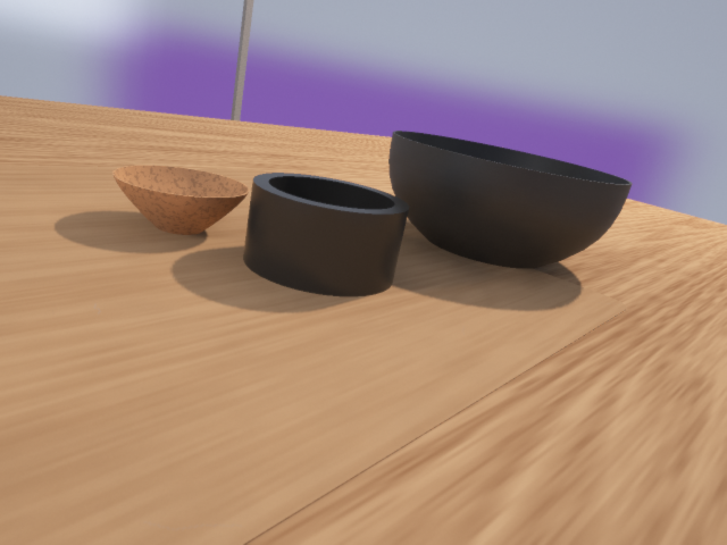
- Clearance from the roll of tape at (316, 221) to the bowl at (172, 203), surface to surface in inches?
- 0.4 inches
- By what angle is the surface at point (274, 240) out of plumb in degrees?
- 0°
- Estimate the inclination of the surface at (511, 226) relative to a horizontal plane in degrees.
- 66°
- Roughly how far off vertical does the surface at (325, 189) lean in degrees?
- 0°
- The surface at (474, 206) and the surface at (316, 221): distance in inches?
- 5.4 inches
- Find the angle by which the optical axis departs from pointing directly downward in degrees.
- 72°
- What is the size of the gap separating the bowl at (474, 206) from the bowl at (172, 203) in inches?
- 4.6 inches
